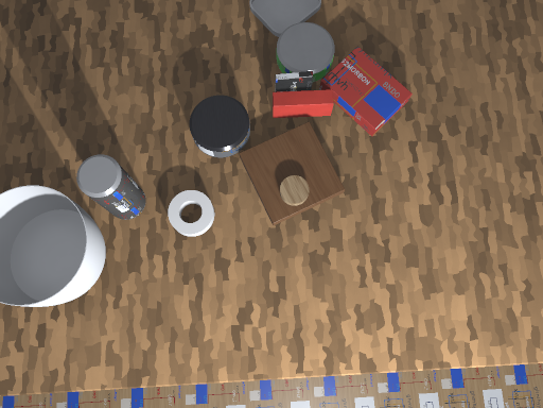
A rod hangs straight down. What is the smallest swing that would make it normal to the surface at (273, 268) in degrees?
0
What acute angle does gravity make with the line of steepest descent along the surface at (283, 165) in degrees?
90
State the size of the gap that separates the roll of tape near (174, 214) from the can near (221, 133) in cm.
5.7
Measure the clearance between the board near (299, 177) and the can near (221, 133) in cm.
0.6
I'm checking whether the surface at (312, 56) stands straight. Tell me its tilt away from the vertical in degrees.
90
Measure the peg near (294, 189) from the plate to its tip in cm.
1.1
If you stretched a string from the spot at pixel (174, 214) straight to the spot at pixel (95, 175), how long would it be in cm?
13.8
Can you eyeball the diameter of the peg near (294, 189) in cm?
4.0
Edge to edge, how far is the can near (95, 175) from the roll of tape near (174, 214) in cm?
3.7
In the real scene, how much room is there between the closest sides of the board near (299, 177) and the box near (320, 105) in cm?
1.5
